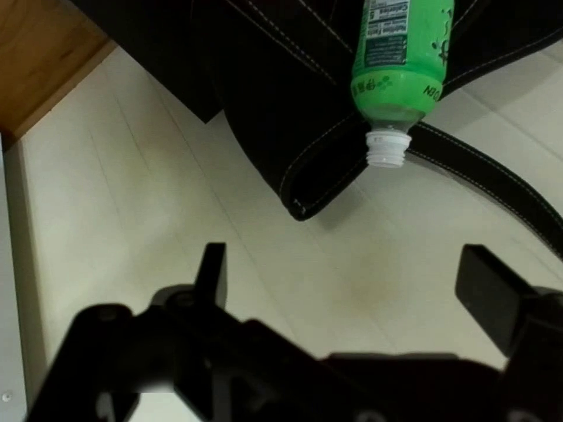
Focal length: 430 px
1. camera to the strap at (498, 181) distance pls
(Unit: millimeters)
448 mm
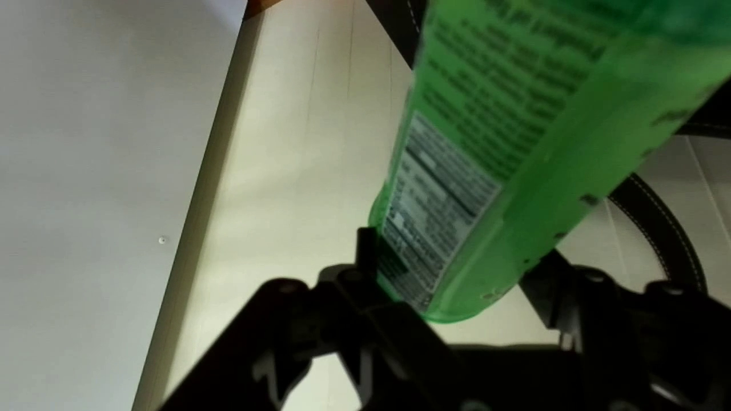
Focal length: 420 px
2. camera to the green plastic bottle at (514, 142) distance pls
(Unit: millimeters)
83 mm
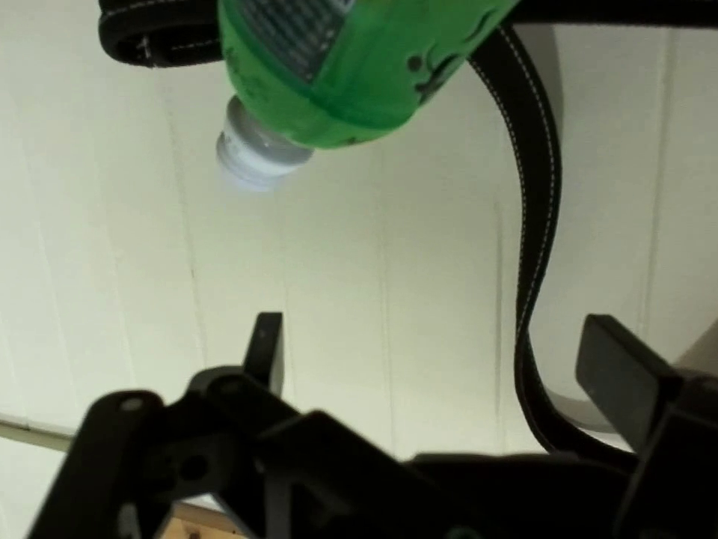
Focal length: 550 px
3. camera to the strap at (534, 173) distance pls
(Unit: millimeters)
322 mm
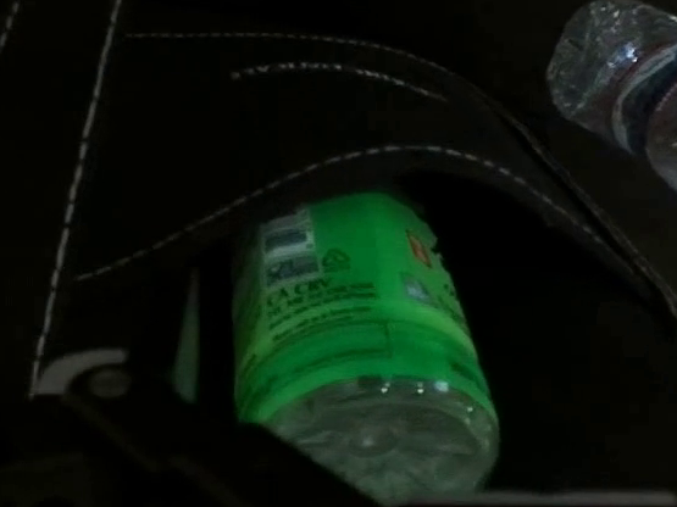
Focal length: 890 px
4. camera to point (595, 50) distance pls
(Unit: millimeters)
438 mm
